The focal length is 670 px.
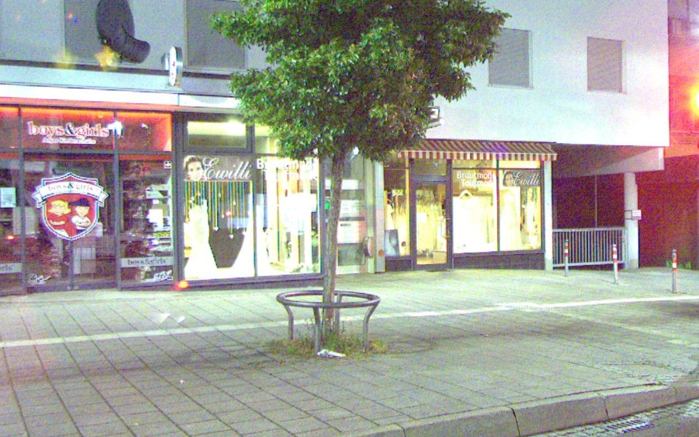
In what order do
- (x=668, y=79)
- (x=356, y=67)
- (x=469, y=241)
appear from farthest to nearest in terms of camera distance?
(x=668, y=79) → (x=469, y=241) → (x=356, y=67)

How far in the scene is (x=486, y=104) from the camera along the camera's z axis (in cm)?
1777

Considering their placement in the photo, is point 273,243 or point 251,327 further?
point 273,243

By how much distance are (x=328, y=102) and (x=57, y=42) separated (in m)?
9.85

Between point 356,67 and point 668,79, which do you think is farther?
point 668,79

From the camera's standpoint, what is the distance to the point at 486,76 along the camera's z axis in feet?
58.8

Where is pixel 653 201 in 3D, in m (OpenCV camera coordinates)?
(10.27, -0.55, 22.36)

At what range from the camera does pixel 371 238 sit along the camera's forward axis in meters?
16.9

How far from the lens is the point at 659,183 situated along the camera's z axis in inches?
870

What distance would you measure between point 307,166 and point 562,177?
14273 millimetres

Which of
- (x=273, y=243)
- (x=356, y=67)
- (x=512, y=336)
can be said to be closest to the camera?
(x=356, y=67)

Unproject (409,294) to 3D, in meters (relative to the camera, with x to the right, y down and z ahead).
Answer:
(1.05, 1.27, 11.61)

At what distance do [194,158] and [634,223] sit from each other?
16.6 metres

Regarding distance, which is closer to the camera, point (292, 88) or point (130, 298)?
point (292, 88)

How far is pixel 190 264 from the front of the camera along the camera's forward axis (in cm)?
1261

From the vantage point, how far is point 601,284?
14.2 metres

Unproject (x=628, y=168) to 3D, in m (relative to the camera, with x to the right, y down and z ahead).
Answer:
(8.92, -1.54, 21.26)

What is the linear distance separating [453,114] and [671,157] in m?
7.48

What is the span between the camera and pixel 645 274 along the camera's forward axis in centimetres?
1716

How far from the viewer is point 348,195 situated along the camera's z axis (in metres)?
17.1

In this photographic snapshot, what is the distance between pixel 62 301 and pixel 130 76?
3.57 metres

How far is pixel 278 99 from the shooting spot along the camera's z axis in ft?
22.3

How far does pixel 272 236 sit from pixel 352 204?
2357 millimetres
